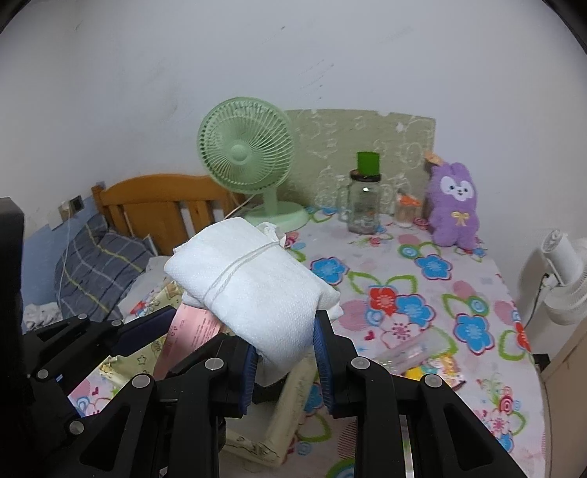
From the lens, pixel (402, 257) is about 464mm away.
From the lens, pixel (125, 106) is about 714mm away.
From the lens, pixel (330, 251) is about 499mm away.
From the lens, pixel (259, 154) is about 452mm away.
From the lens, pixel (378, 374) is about 68mm away.
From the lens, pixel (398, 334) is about 303mm away.
